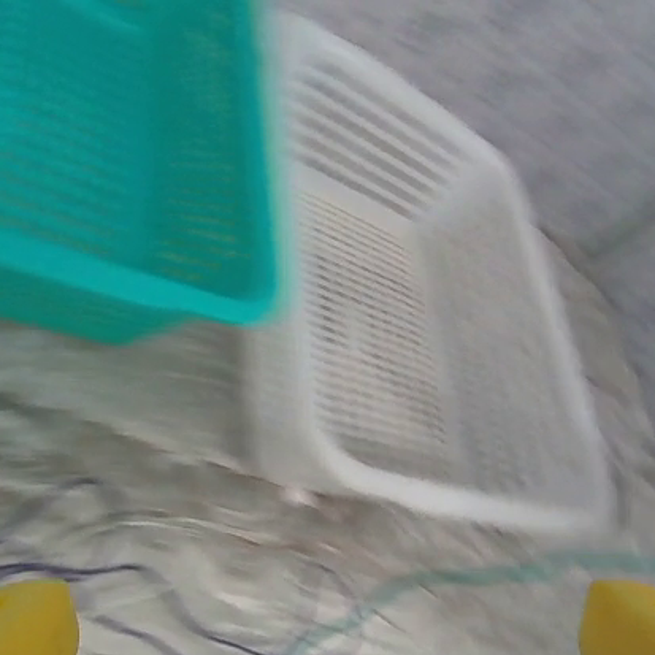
Prompt: Compared with the white basket at pixel (x=414, y=381), is the teal basket at pixel (x=37, y=162) further right or left in the photo?
Response: left

Prompt: Answer up or down. In the frame, which way is the teal basket at pixel (x=37, y=162) from the white basket at pixel (x=414, y=381)?
Response: up

